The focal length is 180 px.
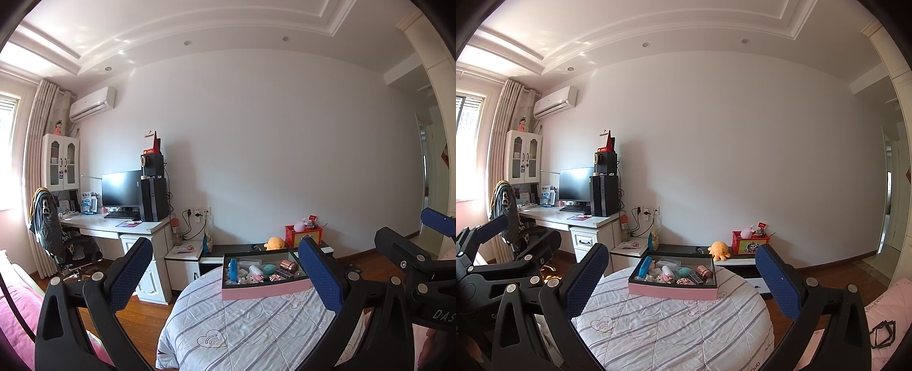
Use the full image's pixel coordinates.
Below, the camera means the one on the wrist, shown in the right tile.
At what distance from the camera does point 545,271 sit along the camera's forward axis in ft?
4.917

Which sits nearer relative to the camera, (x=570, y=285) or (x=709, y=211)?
(x=570, y=285)

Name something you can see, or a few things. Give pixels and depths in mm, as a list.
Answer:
- orange plush toy [719,250]: 1392 mm
- white bottle [667,271]: 570 mm
- copper-coloured tin [705,273]: 574 mm
- blue case [645,266]: 561 mm
- striped quilt [672,328]: 352 mm
- pink box [672,293]: 481 mm

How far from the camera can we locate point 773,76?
1.470 metres

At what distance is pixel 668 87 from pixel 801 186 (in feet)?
5.772

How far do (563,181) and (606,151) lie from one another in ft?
2.450

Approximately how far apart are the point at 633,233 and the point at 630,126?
113.2 cm

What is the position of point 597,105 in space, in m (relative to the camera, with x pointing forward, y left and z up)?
(1.748, 1.001, 1.088)

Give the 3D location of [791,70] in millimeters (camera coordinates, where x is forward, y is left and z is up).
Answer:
(1416, -1365, 1532)

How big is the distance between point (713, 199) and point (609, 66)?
211.4cm

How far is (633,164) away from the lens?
1.736 metres

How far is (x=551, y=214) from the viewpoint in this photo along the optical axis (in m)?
1.472

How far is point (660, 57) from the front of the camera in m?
1.610

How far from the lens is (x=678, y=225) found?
1724 mm

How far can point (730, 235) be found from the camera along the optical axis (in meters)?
1.666

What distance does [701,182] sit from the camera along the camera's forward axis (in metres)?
1.668

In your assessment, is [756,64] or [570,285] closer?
[570,285]

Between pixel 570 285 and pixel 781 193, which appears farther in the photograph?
pixel 781 193
